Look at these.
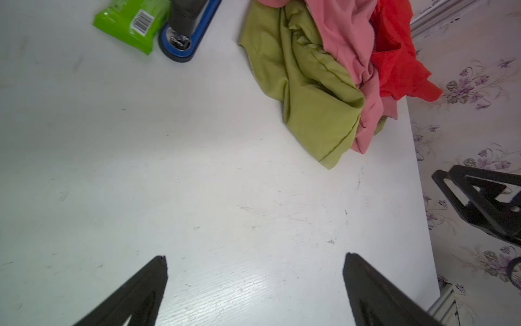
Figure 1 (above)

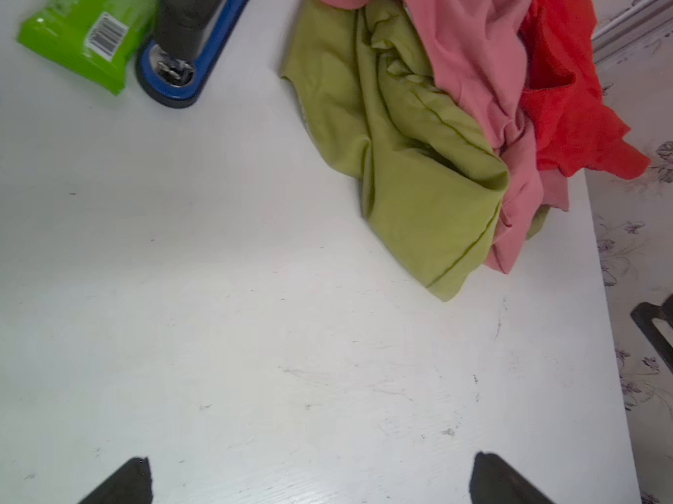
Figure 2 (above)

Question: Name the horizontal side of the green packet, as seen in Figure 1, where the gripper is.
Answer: Right

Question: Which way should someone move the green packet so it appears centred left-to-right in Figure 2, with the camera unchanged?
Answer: Right

